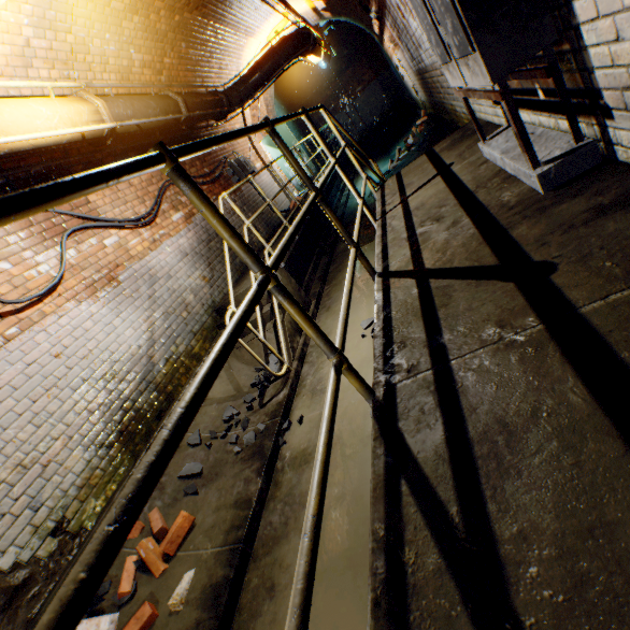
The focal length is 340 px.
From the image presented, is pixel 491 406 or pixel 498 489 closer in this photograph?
pixel 498 489

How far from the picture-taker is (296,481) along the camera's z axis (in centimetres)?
292

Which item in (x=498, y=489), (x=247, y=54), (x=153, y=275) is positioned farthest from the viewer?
(x=247, y=54)

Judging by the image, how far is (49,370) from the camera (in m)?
3.44

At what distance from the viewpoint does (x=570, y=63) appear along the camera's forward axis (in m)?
1.66

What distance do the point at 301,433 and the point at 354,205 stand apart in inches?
317

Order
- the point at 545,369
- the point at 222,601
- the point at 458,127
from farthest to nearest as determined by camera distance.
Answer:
the point at 458,127 → the point at 222,601 → the point at 545,369

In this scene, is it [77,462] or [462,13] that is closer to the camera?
[462,13]

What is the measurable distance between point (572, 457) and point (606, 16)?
1.55m

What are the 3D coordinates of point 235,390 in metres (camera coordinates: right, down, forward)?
(-1.05, 1.01, 4.55)

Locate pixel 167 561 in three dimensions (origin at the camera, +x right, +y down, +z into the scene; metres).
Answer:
(-1.24, 2.07, 2.83)

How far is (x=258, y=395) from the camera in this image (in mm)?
4205

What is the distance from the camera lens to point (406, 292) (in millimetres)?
2054

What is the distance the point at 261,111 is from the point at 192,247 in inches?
313

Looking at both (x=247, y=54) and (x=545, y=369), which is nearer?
(x=545, y=369)

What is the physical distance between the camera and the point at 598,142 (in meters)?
1.79

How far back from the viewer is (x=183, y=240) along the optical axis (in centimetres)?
602

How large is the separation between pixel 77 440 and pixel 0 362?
0.98 m

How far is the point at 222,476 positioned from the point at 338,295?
3.20 m

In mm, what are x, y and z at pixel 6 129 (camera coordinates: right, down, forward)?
(-2728, -1638, 3122)

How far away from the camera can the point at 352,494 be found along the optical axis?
8.04 ft

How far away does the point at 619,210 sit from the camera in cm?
143

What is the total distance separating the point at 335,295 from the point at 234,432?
273 centimetres
